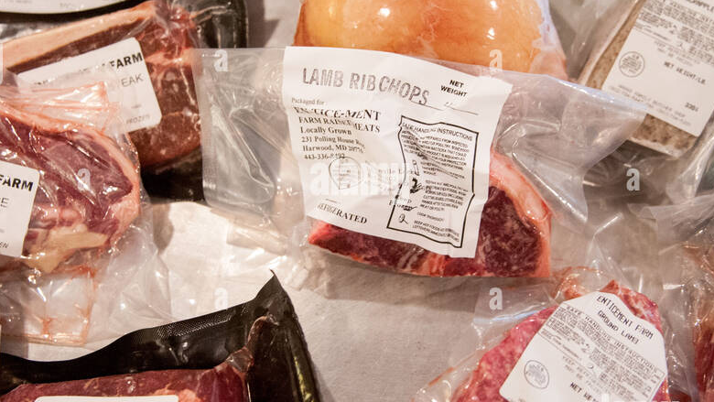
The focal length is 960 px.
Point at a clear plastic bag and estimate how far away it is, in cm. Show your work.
Position in the image: (405, 161)
Edges: (205, 136), (580, 179)
Size in pixels = √((580 − 205)² + (179 − 136)²) = 377 px
Physical size ≈ 22.3 cm
Distance = focal length × physical size / size in pixels = 960 × 22.3 / 377 = 56.8 cm
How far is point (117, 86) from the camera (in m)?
0.609
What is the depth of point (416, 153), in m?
0.553
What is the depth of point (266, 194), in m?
0.610
